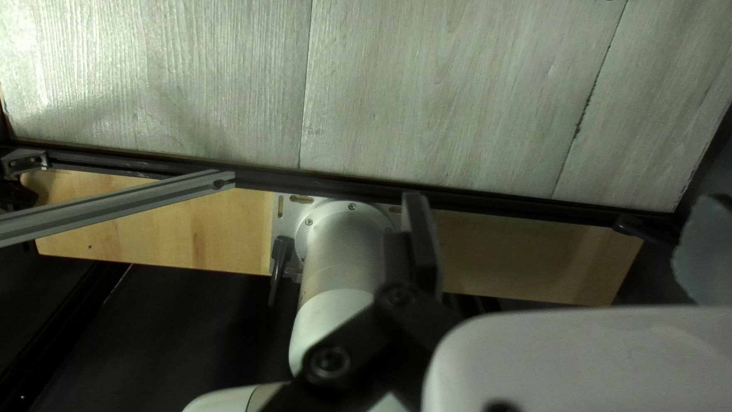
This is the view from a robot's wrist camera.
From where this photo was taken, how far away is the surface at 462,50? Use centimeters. Its depth is about 45.6 cm.
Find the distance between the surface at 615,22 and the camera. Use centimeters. Roughly 44.8 cm.
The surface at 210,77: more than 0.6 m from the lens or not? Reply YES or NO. NO.
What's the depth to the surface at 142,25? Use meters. Depth: 0.436 m.
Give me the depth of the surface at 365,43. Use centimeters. 45.1 cm from the camera.
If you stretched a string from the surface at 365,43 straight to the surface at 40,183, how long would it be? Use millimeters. The distance is about 401 mm.
